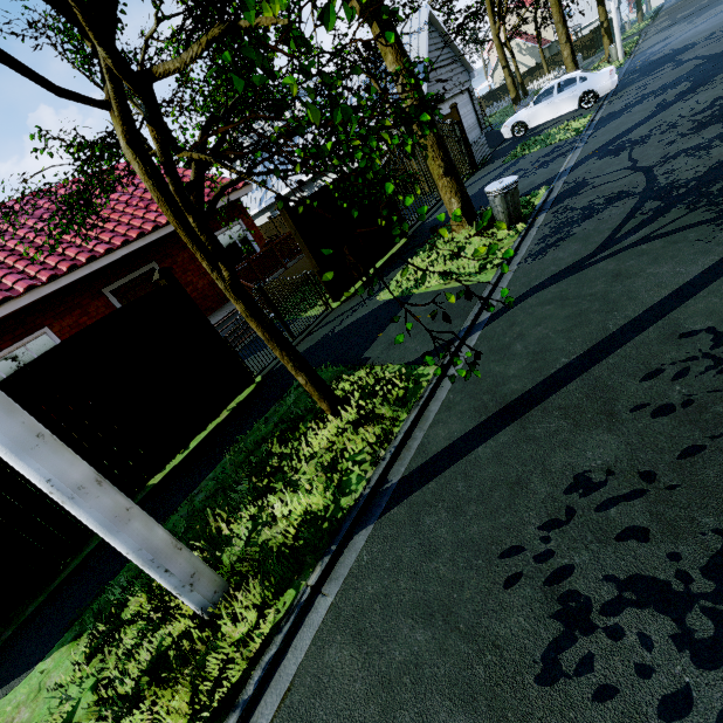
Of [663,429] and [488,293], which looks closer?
[663,429]

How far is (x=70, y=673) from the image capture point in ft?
11.5

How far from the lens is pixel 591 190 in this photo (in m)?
7.60

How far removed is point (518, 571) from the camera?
246 centimetres

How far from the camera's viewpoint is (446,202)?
354 inches

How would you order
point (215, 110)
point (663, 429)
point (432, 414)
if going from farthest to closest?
point (215, 110) > point (432, 414) > point (663, 429)

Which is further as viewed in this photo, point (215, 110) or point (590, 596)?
point (215, 110)

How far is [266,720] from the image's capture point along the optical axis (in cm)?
252

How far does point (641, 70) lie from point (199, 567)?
24540mm

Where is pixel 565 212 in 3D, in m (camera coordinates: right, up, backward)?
(4.01, 2.93, -7.32)

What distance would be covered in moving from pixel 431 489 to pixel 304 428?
235 cm

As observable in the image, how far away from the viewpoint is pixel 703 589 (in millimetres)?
1951

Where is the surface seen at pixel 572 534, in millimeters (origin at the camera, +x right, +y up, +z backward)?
(1413, -1154, -2487)

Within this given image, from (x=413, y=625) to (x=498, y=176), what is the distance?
13.7 m

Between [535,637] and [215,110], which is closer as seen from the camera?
[535,637]

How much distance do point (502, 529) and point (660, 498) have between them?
1.02 meters

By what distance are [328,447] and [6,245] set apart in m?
12.0

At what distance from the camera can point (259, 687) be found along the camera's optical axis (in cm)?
269

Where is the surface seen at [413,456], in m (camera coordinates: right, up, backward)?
(0.54, -0.99, -3.88)

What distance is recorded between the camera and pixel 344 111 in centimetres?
111

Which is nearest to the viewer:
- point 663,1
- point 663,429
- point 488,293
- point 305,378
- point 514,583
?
point 514,583

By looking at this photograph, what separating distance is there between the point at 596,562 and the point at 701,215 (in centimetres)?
501

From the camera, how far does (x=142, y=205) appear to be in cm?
1220
